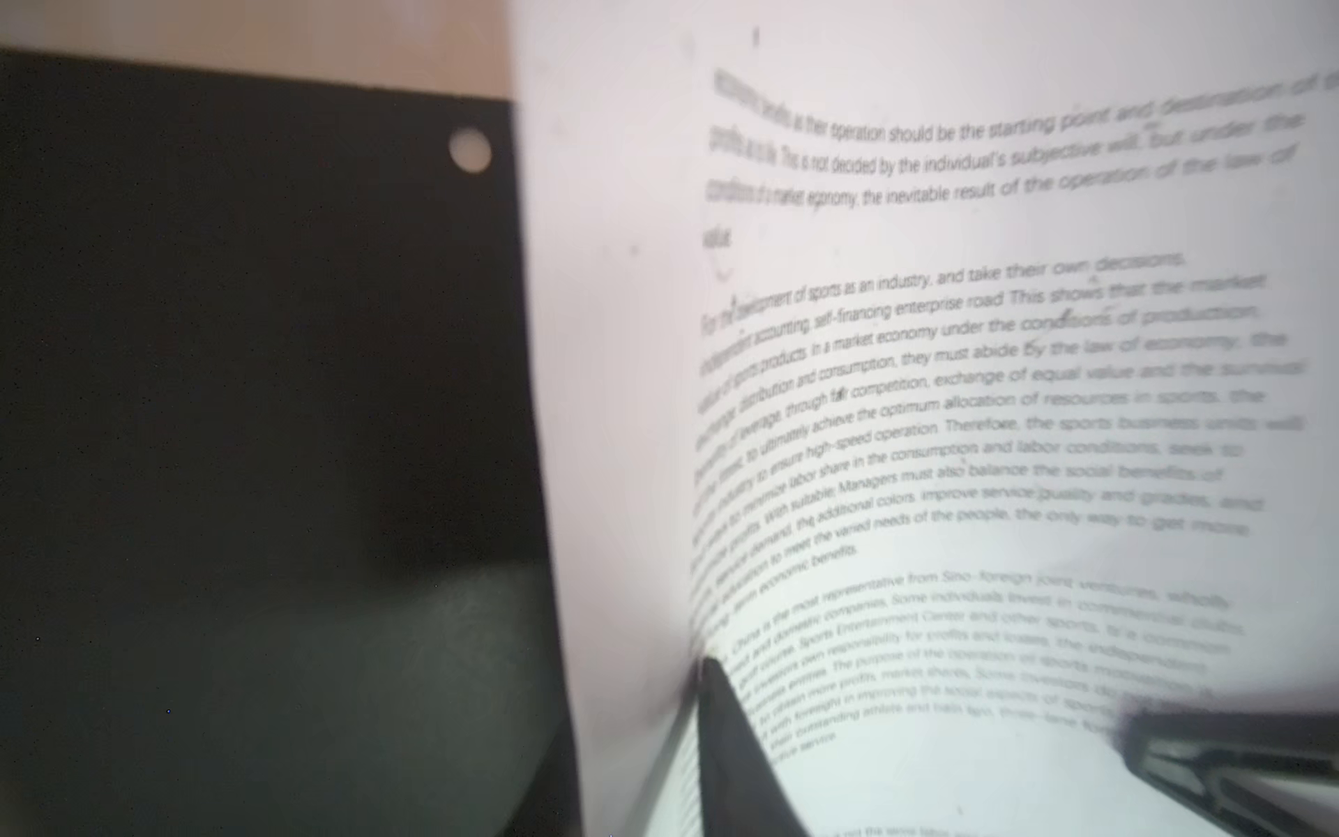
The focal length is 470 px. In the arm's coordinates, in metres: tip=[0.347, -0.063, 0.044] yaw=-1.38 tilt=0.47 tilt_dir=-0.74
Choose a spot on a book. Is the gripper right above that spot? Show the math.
Book: pixel (932, 259)
Going straight down, the gripper lands at: (647, 688)
Gap right in the picture ≈ 0.069 m
Gap up in the picture ≈ 0.080 m
Picture right, in the arm's axes = (cos(yaw), sin(yaw)) = (cos(-1.38), sin(-1.38)) = (0.190, -0.982)
Picture up, in the arm's axes = (-sin(yaw), cos(yaw)) = (0.982, 0.190)
Move = gap right × picture right + gap up × picture up = 0.069 × (0.190, -0.982) + 0.080 × (0.982, 0.190) = (0.092, -0.053) m
New position = tip + move = (0.347, -0.063) + (0.092, -0.053) = (0.439, -0.116) m
Length of the move = √(0.092² + (-0.053)²) = 0.106 m
Lined up (within 0.02 m)? 0.106 ≥ 0.02, so no
